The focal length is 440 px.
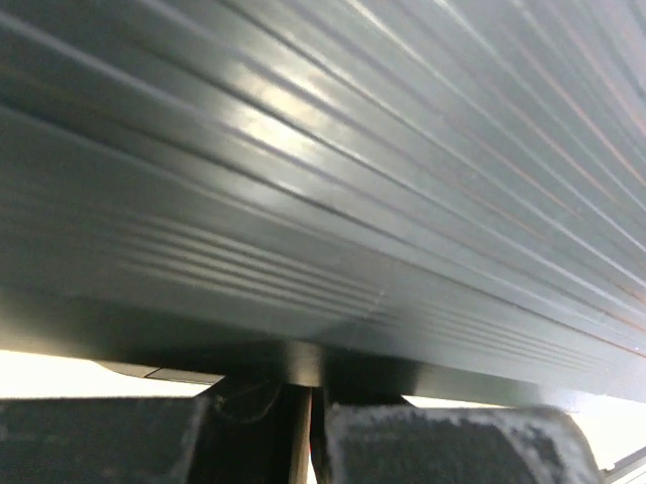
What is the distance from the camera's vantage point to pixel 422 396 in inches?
2.76

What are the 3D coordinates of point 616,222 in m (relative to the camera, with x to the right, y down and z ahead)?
(0.044, -0.003, 0.064)

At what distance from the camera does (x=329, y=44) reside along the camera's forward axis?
3.3 cm

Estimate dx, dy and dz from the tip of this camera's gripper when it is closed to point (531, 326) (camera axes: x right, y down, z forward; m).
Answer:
(0.034, -0.012, -0.084)

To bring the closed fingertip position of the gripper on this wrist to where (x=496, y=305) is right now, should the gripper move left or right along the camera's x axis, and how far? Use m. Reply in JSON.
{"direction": "right", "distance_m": 0.026}

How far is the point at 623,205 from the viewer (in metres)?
0.063

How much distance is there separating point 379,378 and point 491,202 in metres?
0.029

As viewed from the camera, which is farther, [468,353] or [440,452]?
[468,353]

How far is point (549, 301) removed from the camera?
0.064 m

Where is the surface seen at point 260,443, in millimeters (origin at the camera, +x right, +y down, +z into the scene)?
(-6, 21, 44)

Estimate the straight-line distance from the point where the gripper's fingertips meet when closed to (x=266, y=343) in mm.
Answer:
101

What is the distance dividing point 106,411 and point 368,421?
20mm

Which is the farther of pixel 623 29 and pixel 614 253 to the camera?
pixel 614 253

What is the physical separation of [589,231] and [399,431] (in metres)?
0.047

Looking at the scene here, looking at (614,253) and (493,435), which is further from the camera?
(614,253)

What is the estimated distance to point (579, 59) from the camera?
46 millimetres

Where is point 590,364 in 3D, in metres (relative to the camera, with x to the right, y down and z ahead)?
(0.052, 0.024, 0.081)

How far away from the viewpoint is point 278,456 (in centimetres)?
5.8

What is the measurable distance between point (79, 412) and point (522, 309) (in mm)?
55

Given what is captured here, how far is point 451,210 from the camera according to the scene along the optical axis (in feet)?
0.155

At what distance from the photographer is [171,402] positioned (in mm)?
34

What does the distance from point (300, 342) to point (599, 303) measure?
0.054 m

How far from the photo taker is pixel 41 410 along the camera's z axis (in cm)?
3.3

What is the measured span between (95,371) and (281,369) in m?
0.109
